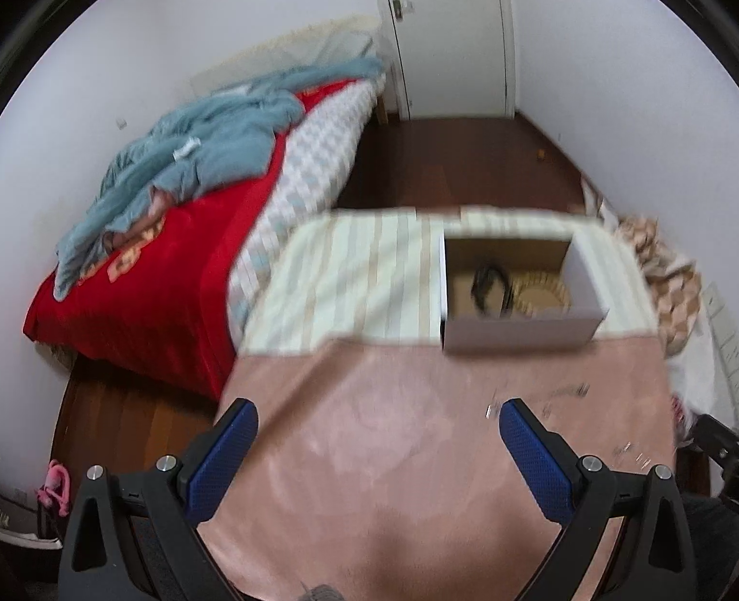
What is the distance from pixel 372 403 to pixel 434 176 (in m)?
1.36

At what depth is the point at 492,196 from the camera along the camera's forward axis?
3.976 feet

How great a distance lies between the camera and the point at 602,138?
0.86 meters

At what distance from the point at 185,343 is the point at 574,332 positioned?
0.59 meters

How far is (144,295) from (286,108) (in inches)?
27.52

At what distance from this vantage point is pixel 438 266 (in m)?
0.39

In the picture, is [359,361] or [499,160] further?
[499,160]

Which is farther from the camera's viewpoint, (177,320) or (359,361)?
(177,320)

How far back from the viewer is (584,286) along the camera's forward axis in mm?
283

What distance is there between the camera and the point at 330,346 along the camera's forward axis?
12.96 inches

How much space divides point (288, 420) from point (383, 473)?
0.12 m

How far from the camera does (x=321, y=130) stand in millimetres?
784

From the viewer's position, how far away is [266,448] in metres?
0.28

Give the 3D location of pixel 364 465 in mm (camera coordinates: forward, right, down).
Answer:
(259, -6, 162)

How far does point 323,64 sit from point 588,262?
6.861 feet

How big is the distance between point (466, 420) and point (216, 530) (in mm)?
307

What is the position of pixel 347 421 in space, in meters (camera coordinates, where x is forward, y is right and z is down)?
(0.290, -0.023, 0.126)

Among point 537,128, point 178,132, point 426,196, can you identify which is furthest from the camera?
point 537,128

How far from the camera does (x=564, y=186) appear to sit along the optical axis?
1199 mm

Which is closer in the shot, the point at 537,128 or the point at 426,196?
the point at 426,196

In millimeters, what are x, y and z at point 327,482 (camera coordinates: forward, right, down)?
(252, -43, 180)

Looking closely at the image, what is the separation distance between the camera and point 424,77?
5.636 ft

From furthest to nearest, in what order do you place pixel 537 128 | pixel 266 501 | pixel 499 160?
pixel 537 128
pixel 499 160
pixel 266 501
